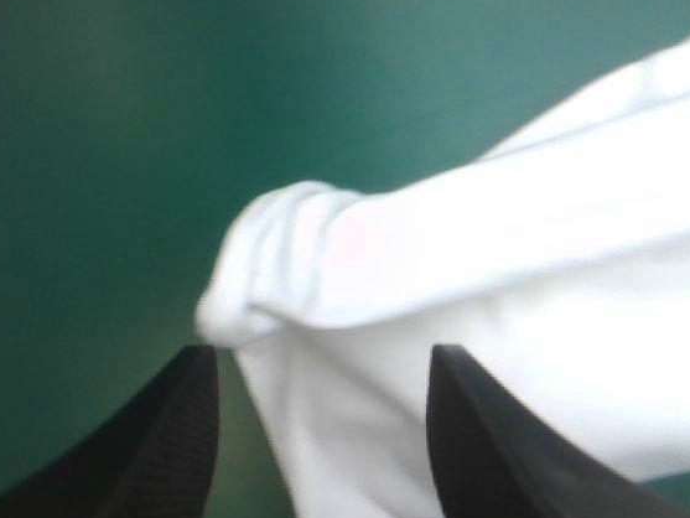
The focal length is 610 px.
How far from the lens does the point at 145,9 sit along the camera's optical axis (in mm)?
257

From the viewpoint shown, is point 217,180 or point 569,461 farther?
point 217,180

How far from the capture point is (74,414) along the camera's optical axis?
0.27 meters

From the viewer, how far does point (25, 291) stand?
270 millimetres

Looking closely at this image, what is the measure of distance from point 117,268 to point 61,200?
40 millimetres

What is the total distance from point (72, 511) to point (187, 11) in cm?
23.2

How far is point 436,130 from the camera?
0.24 m

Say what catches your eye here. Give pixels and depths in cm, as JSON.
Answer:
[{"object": "T-shirt", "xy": [302, 252], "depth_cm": 24.2}]

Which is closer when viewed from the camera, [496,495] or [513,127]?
[496,495]

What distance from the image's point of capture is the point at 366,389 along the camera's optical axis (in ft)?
0.79

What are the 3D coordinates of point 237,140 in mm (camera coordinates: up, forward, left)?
(50, 253, 45)

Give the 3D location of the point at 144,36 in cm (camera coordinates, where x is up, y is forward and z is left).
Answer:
(9.6, 25.8, 8.6)

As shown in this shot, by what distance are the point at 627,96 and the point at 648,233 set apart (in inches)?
2.01

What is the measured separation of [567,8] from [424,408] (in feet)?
0.52

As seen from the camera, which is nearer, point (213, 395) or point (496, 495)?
point (496, 495)

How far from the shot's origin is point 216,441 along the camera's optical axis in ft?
0.39

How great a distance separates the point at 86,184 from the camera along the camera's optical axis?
0.868ft

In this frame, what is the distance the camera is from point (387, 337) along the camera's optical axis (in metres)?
0.24
